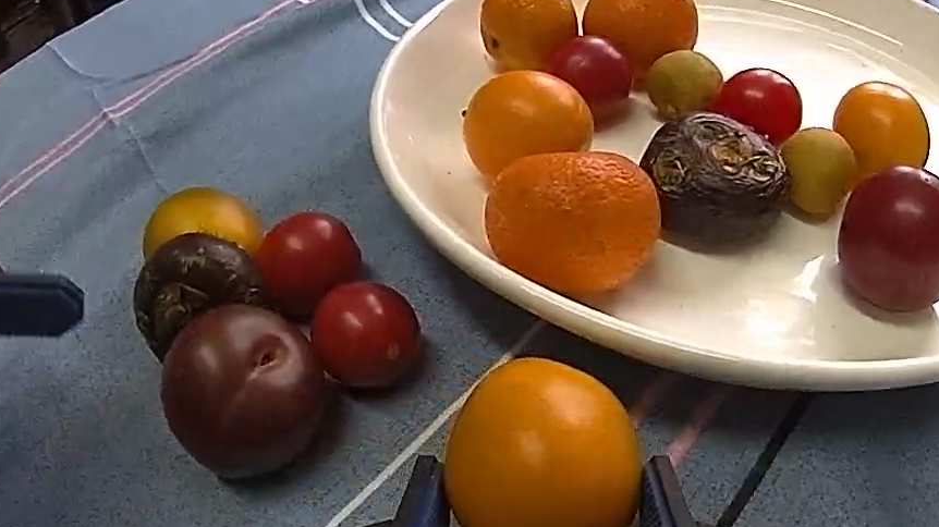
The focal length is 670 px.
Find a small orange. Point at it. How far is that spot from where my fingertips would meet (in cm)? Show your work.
Where the fingertips would meet: pixel (551, 489), depth ≈ 12.9 cm
Small orange: pixel (526, 112), depth ≈ 19.0 cm
Ahead = object depth − fingertip depth = 19.0 − 12.9 = 6.1 cm
Right of the fingertips ≈ -0.7 cm
Down from the fingertips ≈ -9.2 cm
Straight-line distance = √(ahead² + right² + down²) = √(6.1² + (-0.7)² + (-9.2)²) = 11.1 cm
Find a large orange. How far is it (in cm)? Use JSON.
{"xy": [647, 19], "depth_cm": 23.1}
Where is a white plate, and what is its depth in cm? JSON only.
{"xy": [761, 314], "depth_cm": 17.7}
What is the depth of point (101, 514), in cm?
14.6
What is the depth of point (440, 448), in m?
0.163
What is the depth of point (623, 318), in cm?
17.3
